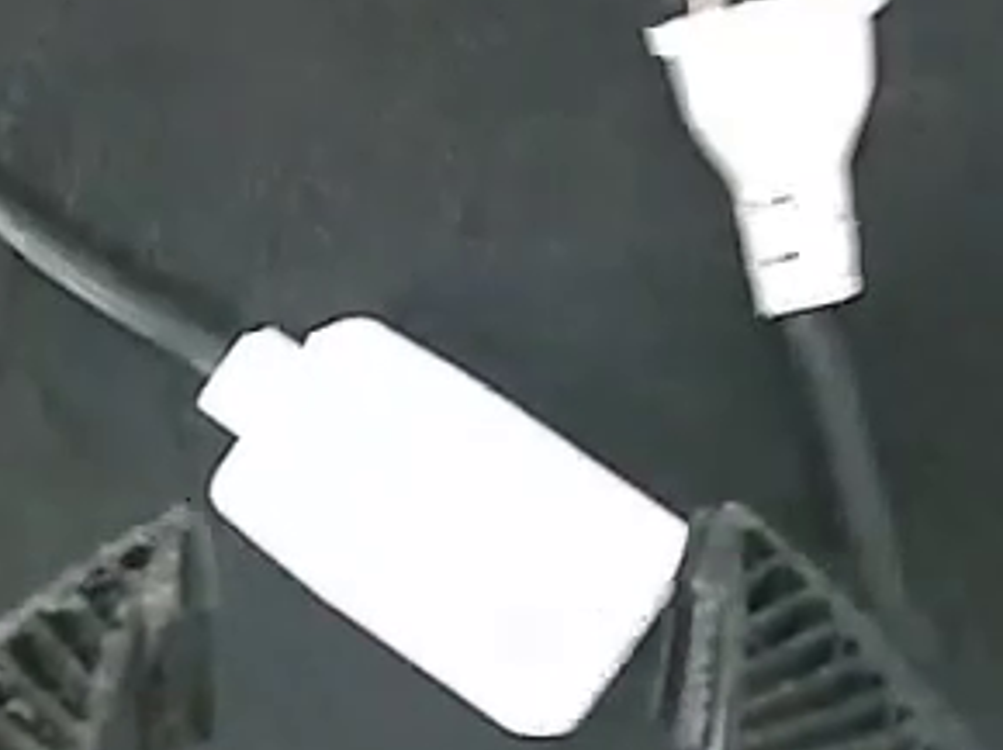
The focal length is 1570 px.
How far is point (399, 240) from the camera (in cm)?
19.8
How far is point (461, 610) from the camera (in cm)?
18.4
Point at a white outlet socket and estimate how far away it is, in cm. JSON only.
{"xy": [444, 523], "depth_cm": 18.3}
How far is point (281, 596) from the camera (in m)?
0.201
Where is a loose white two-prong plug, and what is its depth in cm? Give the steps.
Position in the image: (773, 115)
Opposite edges: (690, 124), (872, 49)
Span in pixels = sqrt((872 - 690)**2 + (124 - 49)**2) = 197 px
Physical span ~ 2.4 cm
Depth = focal length * physical span / span in pixels = 1570 * 2.4 / 197 = 19.1 cm
